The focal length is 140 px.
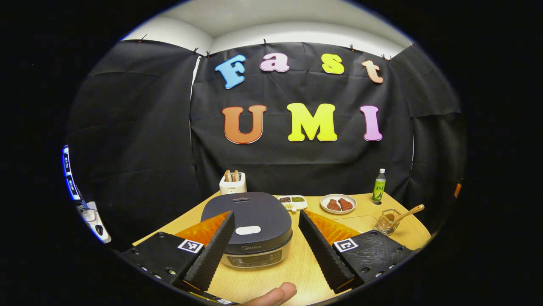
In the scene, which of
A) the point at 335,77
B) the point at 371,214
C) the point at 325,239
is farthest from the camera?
the point at 335,77

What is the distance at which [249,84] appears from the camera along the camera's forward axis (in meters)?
0.848

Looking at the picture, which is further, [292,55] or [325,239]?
[292,55]

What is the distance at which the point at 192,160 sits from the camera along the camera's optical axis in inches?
35.95

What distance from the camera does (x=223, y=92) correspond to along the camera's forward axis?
0.861 meters

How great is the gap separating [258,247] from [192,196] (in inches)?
36.64

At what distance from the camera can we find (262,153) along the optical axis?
2.873 ft

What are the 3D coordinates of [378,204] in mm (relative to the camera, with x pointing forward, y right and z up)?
(502, 579, -301)

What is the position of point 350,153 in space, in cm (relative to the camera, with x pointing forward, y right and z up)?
(80.7, 54.7, 1.0)

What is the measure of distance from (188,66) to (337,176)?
5.094 feet

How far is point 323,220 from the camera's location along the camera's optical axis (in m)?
0.111

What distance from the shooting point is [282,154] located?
0.870 m

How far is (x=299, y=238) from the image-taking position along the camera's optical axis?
1.232 ft

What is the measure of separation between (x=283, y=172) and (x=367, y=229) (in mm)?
641

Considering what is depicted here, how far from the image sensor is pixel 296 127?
848 mm

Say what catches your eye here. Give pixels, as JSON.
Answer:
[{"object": "wooden table", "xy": [296, 267]}, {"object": "rice cooker", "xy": [247, 228]}]

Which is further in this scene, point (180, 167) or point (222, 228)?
point (180, 167)

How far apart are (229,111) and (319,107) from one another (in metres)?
0.619
